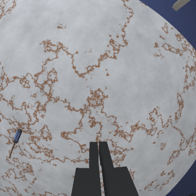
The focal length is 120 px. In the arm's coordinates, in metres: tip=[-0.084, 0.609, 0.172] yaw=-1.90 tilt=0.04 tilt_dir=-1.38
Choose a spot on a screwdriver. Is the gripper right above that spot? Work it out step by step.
Screwdriver: pixel (16, 139)
Going straight down, the gripper lands at: (94, 126)
Error right in the image ≈ -0.170 m
Error up in the image ≈ -0.035 m
Image right, in the arm's axes = (cos(yaw), sin(yaw)) = (cos(-1.90), sin(-1.90)) = (-0.323, -0.946)
Image up, in the arm's axes = (-sin(yaw), cos(yaw)) = (0.946, -0.323)
Move = error right * image right + error up * image up = -0.170 * (-0.323, -0.946) + (-0.035) * (0.946, -0.323) = (0.022, 0.172) m
New position = tip + move = (-0.084, 0.609) + (0.022, 0.172) = (-0.062, 0.781) m
Length of the move = sqrt(0.022^2 + 0.172^2) = 0.173 m
Lined up (within 0.02 m)? 0.173 >= 0.02, so no
